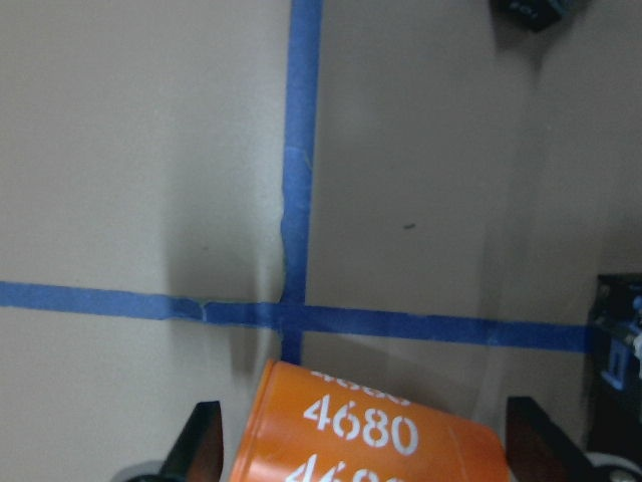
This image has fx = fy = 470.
For the plain orange cylinder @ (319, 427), what's the left/right correction for the gripper, in mm? No need to be exact.
13 millimetres to the left
What's the distance from my viewpoint to the plain orange cylinder, in mm? No need to be exact.
roughly 126 millimetres
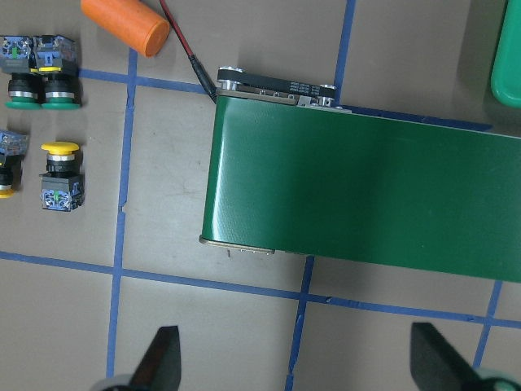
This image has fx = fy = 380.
For the plain orange cylinder, what's the left/right correction for the gripper, in mm? No need to be exact.
154 millimetres to the left
What's the distance from my viewpoint to the plain orange cylinder, in mm? No need to be exact.
roughly 390 millimetres
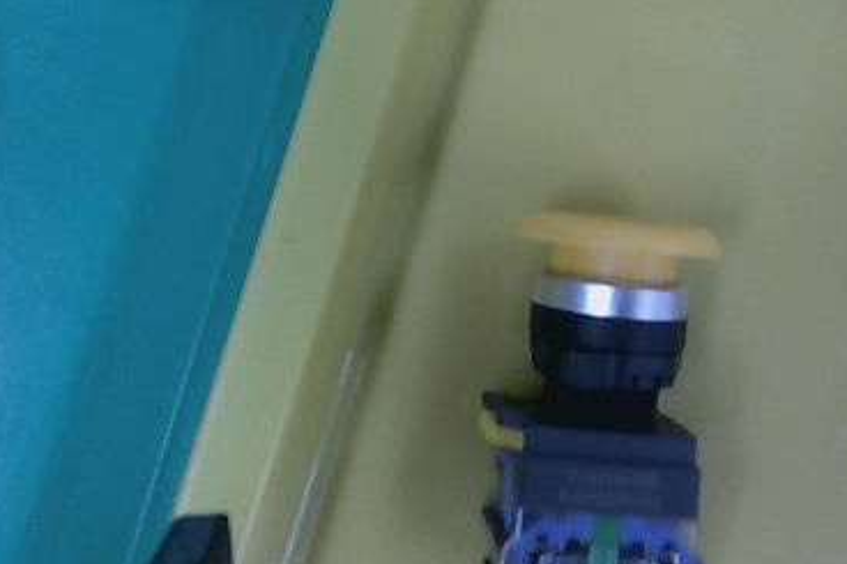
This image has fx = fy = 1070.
For the yellow cap, what's the left/right correction for the gripper, in mm? No need to be exact.
10 millimetres to the right
What's the distance from my viewpoint to the yellow cap, in mm? No need to be exact.
roughly 193 millimetres
